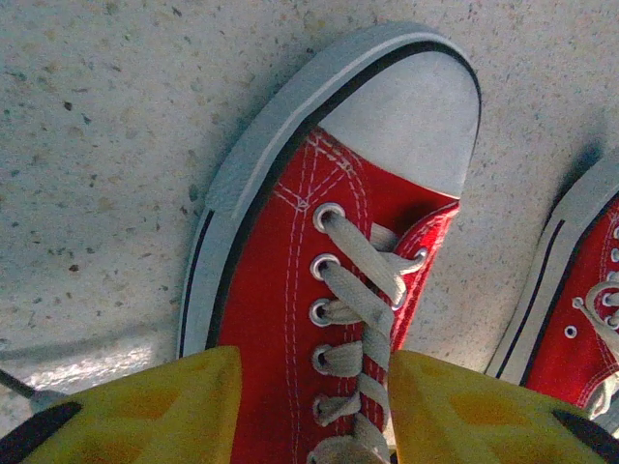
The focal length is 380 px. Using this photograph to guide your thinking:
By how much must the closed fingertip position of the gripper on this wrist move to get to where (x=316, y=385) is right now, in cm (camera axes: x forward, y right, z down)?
(2.7, 0.1, 1.5)

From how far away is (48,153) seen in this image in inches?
3.93

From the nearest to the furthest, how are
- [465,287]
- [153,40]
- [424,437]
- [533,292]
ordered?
[424,437] < [153,40] < [465,287] < [533,292]

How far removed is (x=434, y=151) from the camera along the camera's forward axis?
0.121 m

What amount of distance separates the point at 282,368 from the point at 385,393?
33mm

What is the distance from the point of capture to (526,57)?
0.706 feet

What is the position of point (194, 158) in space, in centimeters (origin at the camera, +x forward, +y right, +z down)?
(12.2, -3.7, -2.4)

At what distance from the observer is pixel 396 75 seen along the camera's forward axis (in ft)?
0.348

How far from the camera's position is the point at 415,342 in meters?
0.218

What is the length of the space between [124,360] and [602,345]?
0.945 feet

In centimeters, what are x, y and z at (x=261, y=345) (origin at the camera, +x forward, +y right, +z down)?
(11.8, -1.5, 3.6)

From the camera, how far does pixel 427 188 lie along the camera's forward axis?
124mm

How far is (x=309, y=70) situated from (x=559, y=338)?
0.252 metres

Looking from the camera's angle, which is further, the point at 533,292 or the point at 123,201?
the point at 533,292

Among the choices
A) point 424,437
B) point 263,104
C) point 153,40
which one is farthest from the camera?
point 263,104

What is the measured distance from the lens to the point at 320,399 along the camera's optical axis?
118mm

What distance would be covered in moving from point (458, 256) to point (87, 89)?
0.656 ft

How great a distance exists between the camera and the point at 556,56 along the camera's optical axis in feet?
0.766

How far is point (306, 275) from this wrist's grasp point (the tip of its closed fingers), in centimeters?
3.1

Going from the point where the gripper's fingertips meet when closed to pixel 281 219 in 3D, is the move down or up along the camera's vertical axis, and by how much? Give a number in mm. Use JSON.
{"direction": "up", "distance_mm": 38}

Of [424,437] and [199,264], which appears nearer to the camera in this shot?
[424,437]

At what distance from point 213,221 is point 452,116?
0.271ft

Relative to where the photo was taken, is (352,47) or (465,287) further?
(465,287)

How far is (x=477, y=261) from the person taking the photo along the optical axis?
0.236 m

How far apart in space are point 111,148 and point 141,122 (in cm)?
1.2

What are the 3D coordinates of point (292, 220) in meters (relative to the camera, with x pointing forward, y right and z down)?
(0.110, -0.005, -0.003)

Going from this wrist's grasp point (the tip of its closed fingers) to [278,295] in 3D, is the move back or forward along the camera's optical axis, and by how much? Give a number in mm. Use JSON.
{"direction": "forward", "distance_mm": 23}
